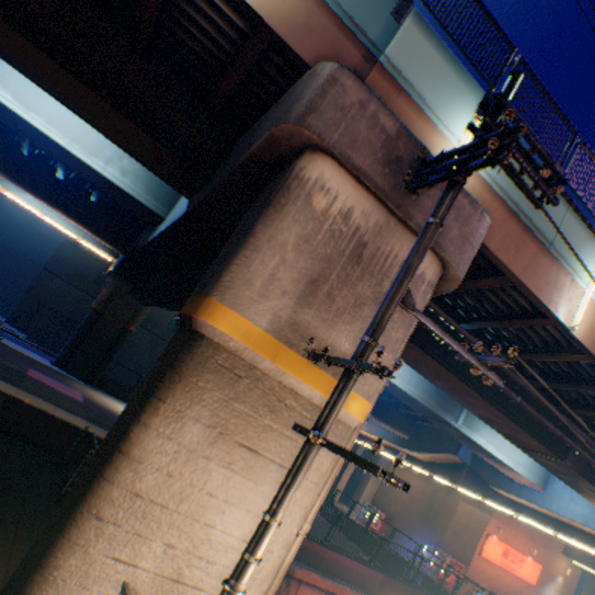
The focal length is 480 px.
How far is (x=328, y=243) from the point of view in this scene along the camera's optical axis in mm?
7494

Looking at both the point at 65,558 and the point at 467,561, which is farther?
the point at 467,561

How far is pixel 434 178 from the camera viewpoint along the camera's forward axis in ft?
21.7

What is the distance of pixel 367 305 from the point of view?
306 inches

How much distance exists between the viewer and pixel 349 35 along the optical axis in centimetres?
858

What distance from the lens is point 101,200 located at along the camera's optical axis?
25.7 metres

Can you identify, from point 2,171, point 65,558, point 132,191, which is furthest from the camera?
point 2,171

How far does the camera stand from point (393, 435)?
3491cm

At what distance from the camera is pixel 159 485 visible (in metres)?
6.48

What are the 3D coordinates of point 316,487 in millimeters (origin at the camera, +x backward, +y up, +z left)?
(-7466, -2982, -320)

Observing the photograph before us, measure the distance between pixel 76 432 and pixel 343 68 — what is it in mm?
12431

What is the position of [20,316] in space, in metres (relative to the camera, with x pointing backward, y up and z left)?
(-46.80, -1.83, 25.14)

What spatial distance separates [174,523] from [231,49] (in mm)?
8193

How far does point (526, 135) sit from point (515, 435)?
12.8m

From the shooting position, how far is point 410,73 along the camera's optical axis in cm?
906

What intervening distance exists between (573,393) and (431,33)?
37.6 feet

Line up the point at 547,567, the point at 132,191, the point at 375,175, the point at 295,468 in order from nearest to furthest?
1. the point at 295,468
2. the point at 375,175
3. the point at 132,191
4. the point at 547,567

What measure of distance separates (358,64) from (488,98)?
10.2 ft

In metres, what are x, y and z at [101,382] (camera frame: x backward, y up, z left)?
(-35.31, -6.09, 13.64)

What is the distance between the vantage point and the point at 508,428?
16.0 metres

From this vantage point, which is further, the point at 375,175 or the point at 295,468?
the point at 375,175

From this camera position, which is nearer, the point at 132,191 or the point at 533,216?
the point at 533,216

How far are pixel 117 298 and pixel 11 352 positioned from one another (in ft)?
25.4
